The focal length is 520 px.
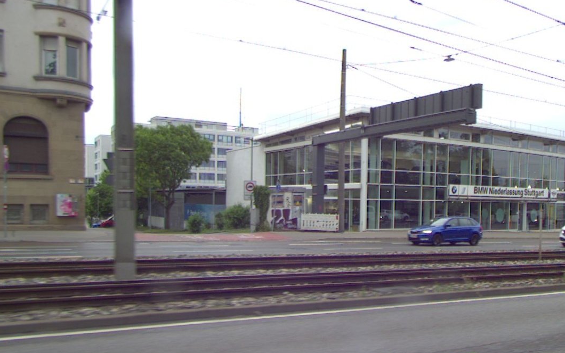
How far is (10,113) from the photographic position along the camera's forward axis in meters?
25.2

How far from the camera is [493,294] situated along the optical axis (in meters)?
9.73

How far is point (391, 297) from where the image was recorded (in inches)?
359

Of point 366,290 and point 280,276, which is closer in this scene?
point 366,290

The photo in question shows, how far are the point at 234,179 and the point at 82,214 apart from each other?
1141 inches

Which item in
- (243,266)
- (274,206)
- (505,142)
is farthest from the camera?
(505,142)

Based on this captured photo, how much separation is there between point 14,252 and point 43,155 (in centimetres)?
1184

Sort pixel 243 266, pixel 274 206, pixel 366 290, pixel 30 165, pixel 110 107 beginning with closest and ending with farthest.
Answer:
1. pixel 366 290
2. pixel 110 107
3. pixel 243 266
4. pixel 30 165
5. pixel 274 206

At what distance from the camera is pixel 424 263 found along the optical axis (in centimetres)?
1299

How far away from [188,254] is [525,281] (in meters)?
8.34

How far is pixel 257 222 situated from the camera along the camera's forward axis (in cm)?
3220

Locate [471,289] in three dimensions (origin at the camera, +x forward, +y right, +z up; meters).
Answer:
(10.04, 3.77, -2.15)

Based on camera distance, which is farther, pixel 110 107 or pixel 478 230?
pixel 478 230

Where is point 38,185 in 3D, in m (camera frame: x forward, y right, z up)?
(25.50, -11.38, -0.44)

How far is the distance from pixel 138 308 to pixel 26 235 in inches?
682

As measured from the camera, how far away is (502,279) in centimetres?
1091

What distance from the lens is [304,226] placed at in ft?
105

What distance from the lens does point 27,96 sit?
83.5 ft

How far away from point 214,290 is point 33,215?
19.9 meters

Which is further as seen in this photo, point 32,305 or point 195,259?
point 195,259

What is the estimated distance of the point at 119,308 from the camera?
729 cm

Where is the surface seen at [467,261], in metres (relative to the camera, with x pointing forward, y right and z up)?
(13.76, 5.02, -2.21)

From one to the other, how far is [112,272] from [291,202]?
74.2 feet
